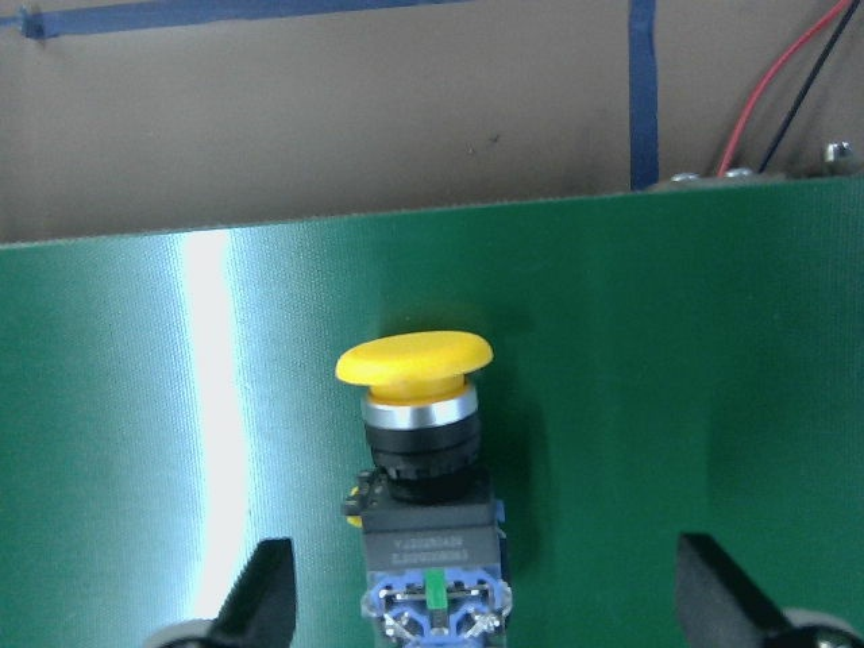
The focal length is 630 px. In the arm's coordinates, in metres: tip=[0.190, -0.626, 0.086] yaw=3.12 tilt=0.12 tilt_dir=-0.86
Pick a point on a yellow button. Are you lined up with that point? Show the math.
Yellow button: pixel (412, 367)
Where the gripper would land: (480, 550)
Error right in the image ≈ -0.016 m
Error up in the image ≈ 0.048 m
Image right, in the arm's axes = (cos(yaw), sin(yaw)) = (cos(3.12), sin(3.12)) = (-1.000, 0.022)
Image up, in the arm's axes = (-sin(yaw), cos(yaw)) = (-0.022, -1.000)
Move = error right × image right + error up × image up = -0.016 × (-1.000, 0.022) + 0.048 × (-0.022, -1.000) = (0.015, -0.048) m
Goal = tip + move = (0.190, -0.626) + (0.015, -0.048) = (0.205, -0.674) m
Distance to move = √(0.015² + (-0.048)²) = 0.050 m
Lined up (within 0.02 m)? 0.050 ≥ 0.02, so no
